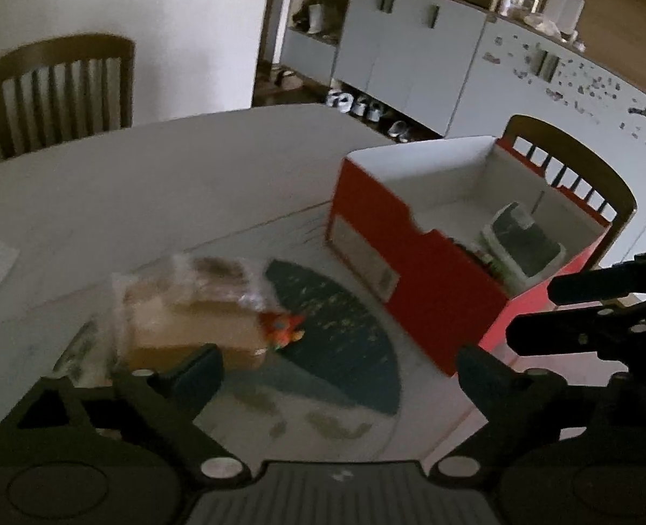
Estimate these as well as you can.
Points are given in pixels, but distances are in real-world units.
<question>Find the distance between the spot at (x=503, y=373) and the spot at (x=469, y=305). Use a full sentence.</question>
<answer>distance from the spot at (x=503, y=373) to the spot at (x=469, y=305) is roughly 7.6 in</answer>
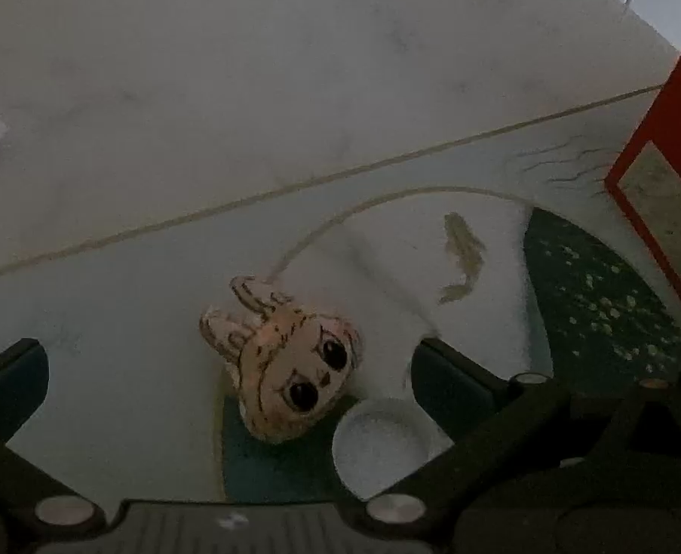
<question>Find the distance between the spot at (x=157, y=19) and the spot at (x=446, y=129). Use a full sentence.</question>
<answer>distance from the spot at (x=157, y=19) to the spot at (x=446, y=129) is roughly 7.3 in</answer>
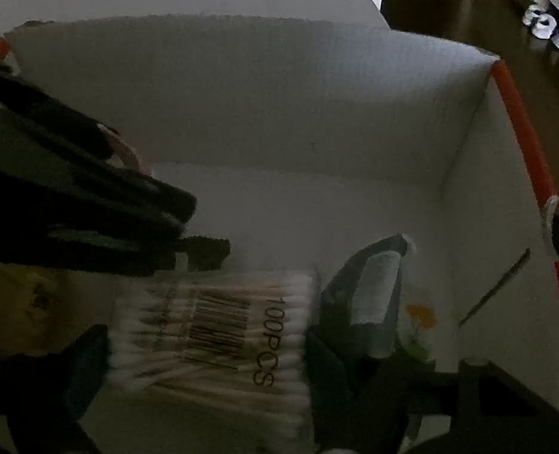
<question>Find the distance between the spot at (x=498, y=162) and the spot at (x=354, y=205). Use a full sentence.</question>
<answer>distance from the spot at (x=498, y=162) to the spot at (x=354, y=205) is roughly 3.9 in</answer>
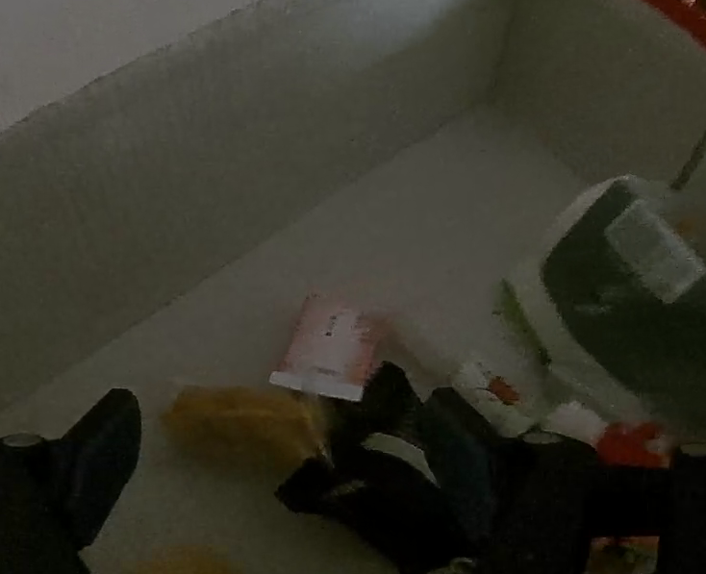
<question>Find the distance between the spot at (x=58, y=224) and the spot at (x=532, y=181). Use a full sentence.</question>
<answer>distance from the spot at (x=58, y=224) to the spot at (x=532, y=181) is roughly 7.8 in</answer>
